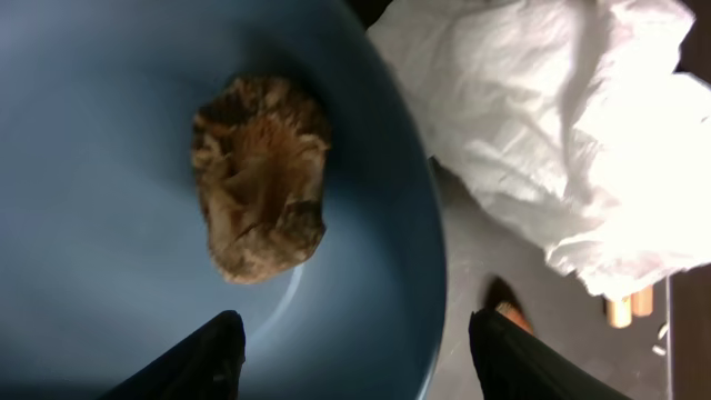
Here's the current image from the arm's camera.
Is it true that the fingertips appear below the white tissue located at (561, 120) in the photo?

Yes

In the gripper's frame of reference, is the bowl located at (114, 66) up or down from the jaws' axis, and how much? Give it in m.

0.061 metres up

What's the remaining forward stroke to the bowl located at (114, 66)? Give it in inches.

Roughly 2.0 inches

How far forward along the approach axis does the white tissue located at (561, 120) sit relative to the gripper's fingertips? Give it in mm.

Roughly 30 millimetres

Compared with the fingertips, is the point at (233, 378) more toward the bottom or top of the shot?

Bottom

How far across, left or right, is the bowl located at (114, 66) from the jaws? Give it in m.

0.078 metres left

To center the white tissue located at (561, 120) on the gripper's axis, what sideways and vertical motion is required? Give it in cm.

5.8 centimetres right, 4.8 centimetres up

